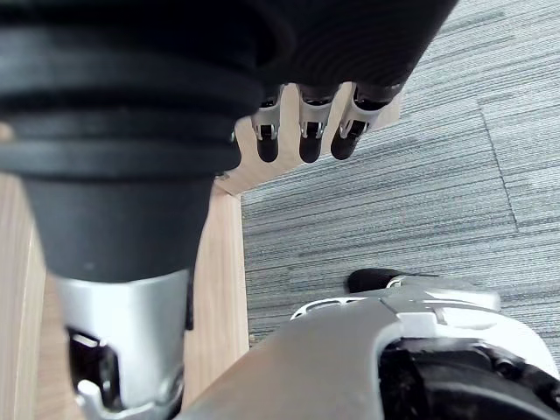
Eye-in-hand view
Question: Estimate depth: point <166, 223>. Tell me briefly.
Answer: Point <166, 223> lies at roughly 6.7cm from the camera.

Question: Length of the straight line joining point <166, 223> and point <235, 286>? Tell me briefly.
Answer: Straight-line distance, point <166, 223> to point <235, 286>: 60.7cm.

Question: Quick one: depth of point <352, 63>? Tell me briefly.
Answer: The estimated depth of point <352, 63> from the camera is 7.5cm.

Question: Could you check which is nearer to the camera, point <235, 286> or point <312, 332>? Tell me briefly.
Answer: Of point <235, 286> and point <312, 332>, the lower depth value goes to point <312, 332>.

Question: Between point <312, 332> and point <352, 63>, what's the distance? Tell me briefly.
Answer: The estimated distance from point <352, 63> to point <312, 332> is 7.4cm.

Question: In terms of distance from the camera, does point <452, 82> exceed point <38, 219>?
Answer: yep

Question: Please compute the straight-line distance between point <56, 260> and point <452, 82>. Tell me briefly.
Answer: Point <56, 260> and point <452, 82> are 81.5cm apart.

